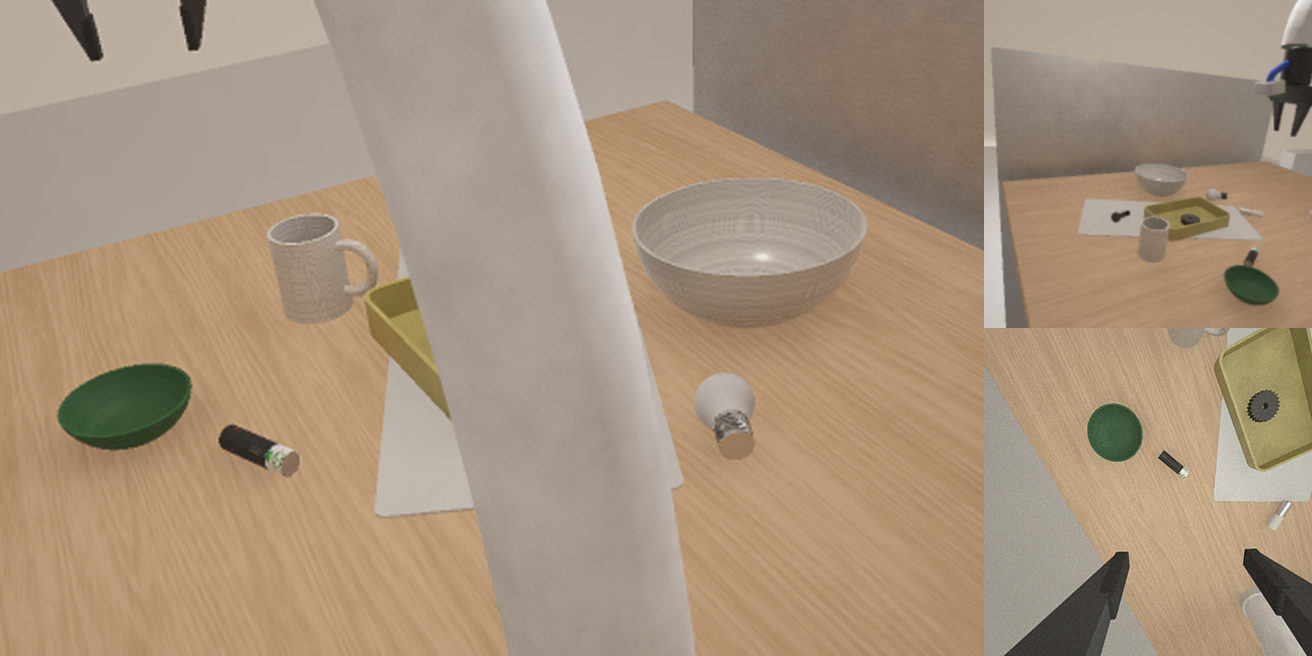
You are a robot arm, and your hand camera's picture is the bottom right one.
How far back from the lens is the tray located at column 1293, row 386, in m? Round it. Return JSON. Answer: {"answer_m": 0.32}
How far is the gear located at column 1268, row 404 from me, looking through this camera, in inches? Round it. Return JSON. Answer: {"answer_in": 13}
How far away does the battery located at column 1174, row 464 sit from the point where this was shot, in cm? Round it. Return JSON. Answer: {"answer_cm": 37}
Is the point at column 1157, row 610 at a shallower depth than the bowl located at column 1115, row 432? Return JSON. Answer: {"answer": false}
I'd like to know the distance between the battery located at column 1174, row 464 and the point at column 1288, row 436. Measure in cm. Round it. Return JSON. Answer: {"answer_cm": 24}
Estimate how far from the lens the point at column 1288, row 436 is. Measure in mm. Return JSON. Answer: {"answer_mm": 345}
